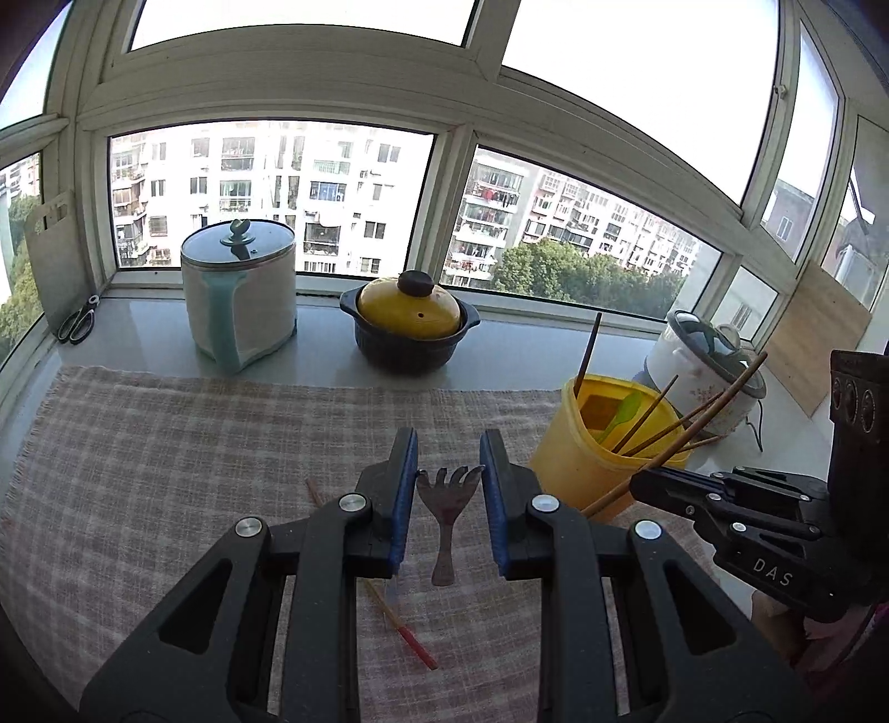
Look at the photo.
Measured end to end, the yellow lid at (411, 307) is approximately 143 mm.
Between the fork and the yellow lid at (411, 307), the greater distance from the camera belongs to the yellow lid.
